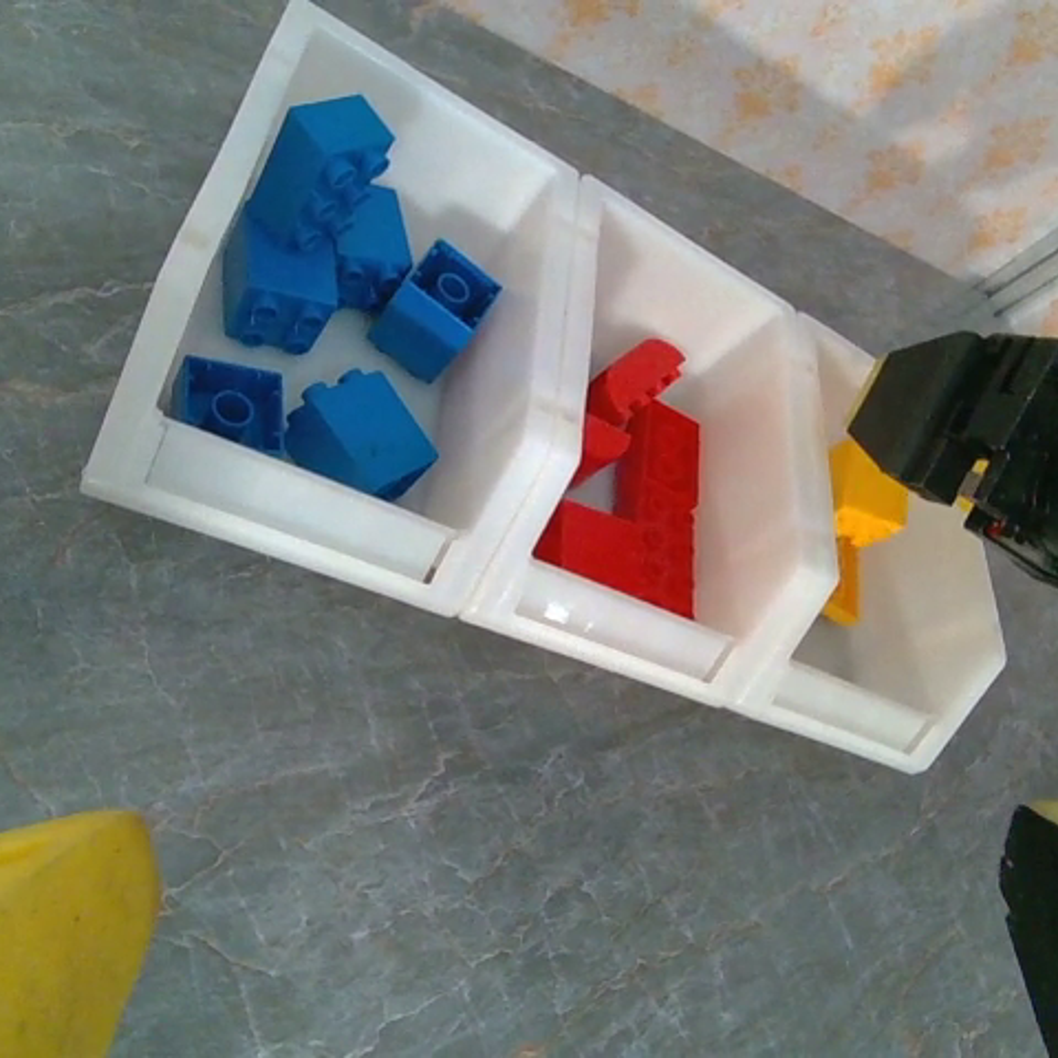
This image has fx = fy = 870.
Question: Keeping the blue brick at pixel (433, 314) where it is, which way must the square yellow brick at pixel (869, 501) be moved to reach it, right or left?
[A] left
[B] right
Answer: A

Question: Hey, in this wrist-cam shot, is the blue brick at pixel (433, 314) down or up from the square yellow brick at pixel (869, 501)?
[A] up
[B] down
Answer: A

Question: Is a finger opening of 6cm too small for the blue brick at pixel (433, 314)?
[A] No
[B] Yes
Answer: A

